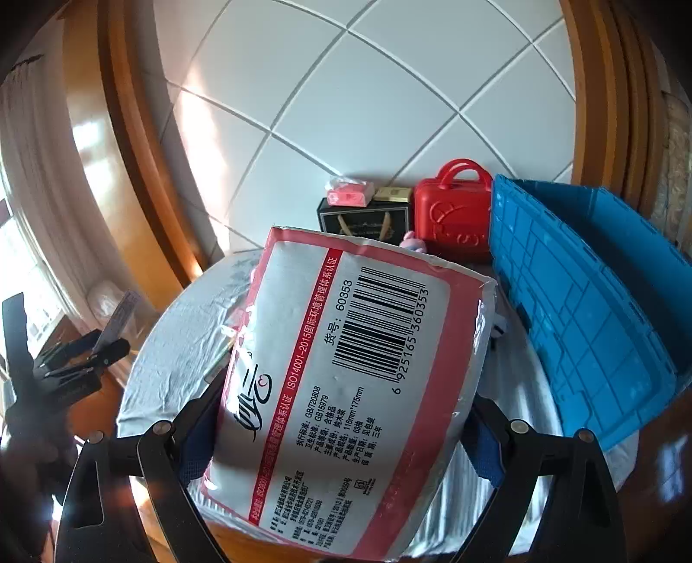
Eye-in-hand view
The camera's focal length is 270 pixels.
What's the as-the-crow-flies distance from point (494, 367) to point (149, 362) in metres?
The vector from point (494, 367) to point (149, 362) has a length of 0.925 meters.
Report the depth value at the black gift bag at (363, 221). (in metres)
The camera's distance to the black gift bag at (363, 221) comes out to 0.771 meters.
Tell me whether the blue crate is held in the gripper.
No, the blue crate is not in the gripper.
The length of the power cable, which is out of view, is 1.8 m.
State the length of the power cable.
The power cable is 1.8 m long.
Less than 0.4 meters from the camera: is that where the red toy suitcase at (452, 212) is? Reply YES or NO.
NO
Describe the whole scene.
A gripper holds a plastic-wrapped package with a barcode above a table with a shiny, pale cover. Behind it are a red case, a dark box with smaller items on top and a blue crate. The wall has large white panels with diagonal lines, and light comes in from a window on the left.
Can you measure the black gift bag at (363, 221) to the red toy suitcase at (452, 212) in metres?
The vector from the black gift bag at (363, 221) to the red toy suitcase at (452, 212) has a length of 0.261 meters.
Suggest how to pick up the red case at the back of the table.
Lift it by its top handle.
